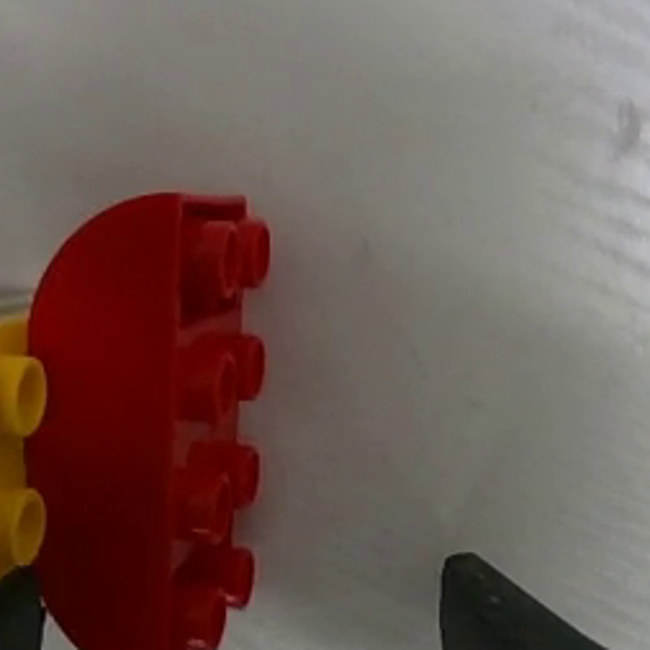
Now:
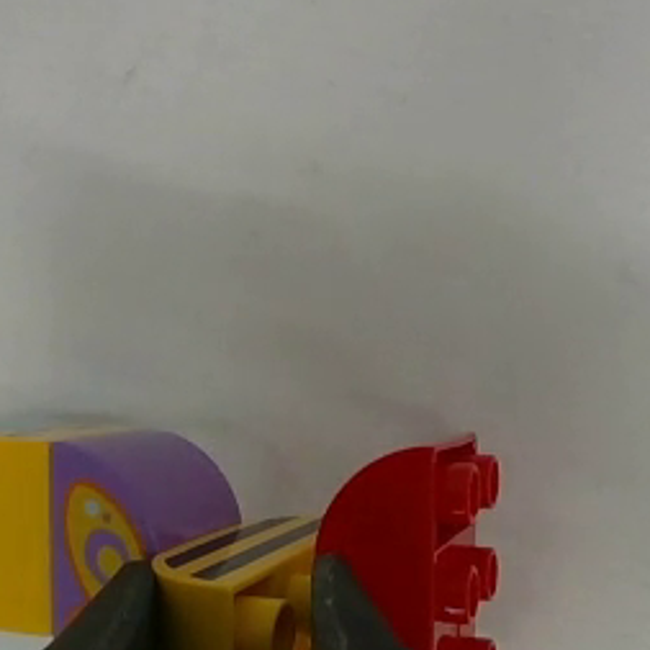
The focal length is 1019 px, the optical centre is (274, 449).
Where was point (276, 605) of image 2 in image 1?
moved
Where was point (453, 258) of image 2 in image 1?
hidden
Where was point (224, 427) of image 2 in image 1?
out of view
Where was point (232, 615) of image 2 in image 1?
moved
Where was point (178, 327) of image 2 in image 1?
out of view
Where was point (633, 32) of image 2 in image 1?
out of view
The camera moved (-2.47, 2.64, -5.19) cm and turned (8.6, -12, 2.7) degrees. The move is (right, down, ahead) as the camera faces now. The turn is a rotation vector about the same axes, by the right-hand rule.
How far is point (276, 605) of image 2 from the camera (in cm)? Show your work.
Match in image 1: it moved, so can't triangulate
Depth ≈ 12.9 cm
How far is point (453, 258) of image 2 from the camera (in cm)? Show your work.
Match in image 1: hidden, so can't triangulate
Depth ≈ 20.6 cm
